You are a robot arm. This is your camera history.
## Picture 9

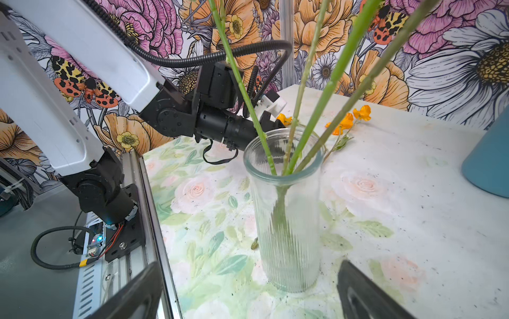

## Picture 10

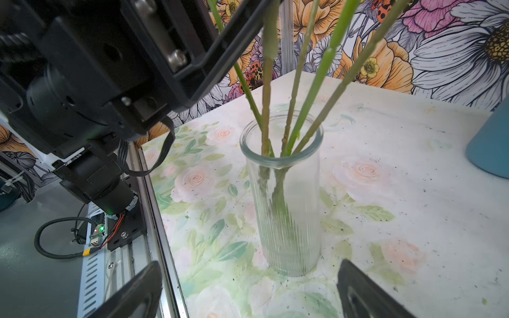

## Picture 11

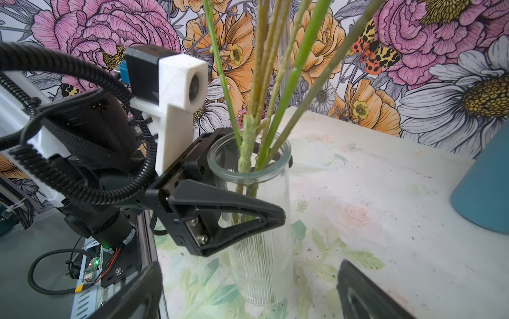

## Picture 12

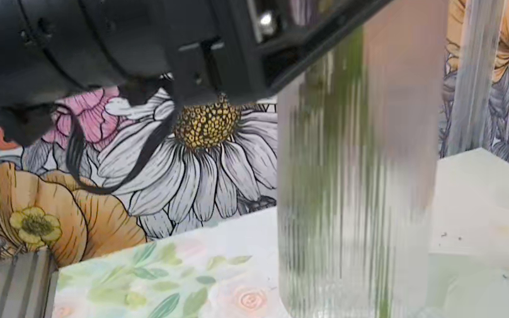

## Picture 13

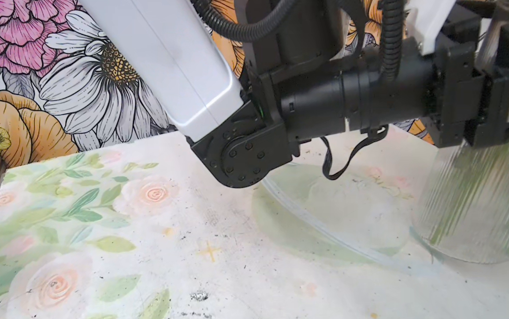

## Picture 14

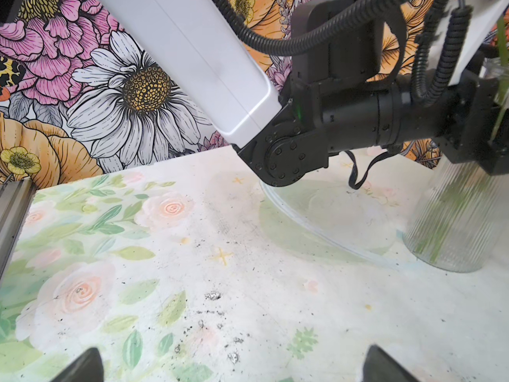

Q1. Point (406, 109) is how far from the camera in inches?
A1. 9.6 inches

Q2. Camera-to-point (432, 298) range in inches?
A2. 11.7 inches

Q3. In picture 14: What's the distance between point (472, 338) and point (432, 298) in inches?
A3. 1.8 inches

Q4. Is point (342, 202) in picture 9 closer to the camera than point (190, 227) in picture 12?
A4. Yes

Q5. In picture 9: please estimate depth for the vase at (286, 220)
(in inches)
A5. 6.6 inches

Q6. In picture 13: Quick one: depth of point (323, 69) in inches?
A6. 9.9 inches

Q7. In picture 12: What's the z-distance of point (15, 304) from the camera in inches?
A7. 21.7 inches

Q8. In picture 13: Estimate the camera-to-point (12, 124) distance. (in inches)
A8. 19.5 inches

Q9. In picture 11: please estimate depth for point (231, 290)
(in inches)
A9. 11.7 inches

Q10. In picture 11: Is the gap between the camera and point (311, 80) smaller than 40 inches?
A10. Yes

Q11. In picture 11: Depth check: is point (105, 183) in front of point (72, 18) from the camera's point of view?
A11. Yes

